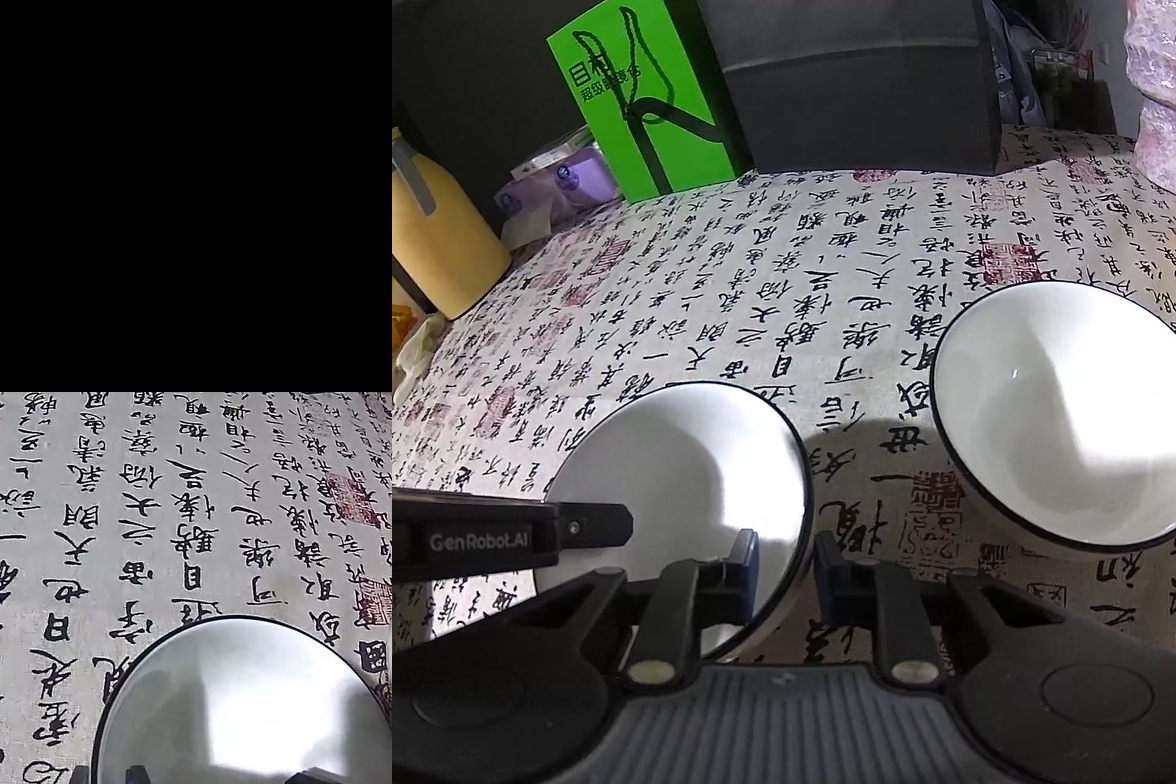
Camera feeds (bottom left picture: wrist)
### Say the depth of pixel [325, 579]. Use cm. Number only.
29

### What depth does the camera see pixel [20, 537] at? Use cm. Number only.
24

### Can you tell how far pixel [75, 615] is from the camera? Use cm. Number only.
22

